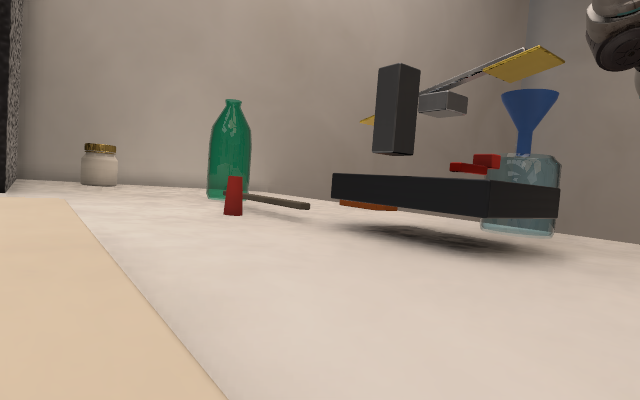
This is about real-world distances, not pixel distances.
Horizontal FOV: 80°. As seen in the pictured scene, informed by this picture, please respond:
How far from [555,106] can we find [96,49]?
229.0 cm

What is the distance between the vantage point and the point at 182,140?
107.0cm

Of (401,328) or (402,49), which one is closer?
(401,328)

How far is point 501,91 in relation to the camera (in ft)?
6.664

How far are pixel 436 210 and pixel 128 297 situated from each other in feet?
0.880

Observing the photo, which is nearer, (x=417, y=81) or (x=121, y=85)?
(x=417, y=81)

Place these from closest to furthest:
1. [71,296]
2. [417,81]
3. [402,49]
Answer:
[71,296] → [417,81] → [402,49]

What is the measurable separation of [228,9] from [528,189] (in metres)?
1.068

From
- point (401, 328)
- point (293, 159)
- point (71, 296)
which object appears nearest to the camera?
point (71, 296)

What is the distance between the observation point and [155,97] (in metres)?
1.019

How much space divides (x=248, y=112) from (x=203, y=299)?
1099mm

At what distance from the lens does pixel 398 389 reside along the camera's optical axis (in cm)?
8.8

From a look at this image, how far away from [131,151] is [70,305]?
3.417 ft

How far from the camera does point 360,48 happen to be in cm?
142.7

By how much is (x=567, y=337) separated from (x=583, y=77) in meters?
2.495

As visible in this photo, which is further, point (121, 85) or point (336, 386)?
point (121, 85)

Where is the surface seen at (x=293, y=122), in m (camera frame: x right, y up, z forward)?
(-0.088, 0.258, 1.281)

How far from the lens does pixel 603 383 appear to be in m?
0.099

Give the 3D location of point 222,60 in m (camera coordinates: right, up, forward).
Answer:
(-0.284, 0.406, 1.119)

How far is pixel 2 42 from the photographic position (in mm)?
470

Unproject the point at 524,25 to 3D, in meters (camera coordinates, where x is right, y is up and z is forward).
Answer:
(1.124, 0.959, 2.115)

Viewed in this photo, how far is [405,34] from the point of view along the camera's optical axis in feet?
5.129

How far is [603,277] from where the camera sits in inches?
9.49
